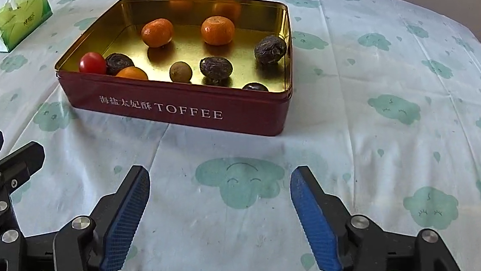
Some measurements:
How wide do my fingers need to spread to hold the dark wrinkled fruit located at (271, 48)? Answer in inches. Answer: 1.4
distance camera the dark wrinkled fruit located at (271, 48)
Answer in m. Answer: 0.280
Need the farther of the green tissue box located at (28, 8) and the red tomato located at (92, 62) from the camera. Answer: green tissue box
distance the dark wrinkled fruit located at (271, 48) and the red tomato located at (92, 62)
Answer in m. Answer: 0.192
